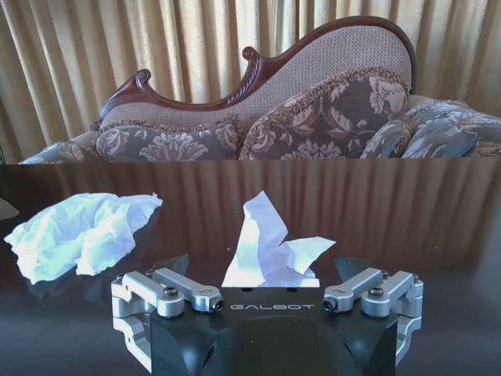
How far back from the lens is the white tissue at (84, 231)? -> 26.8 cm.
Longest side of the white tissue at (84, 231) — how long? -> 14.5 cm.
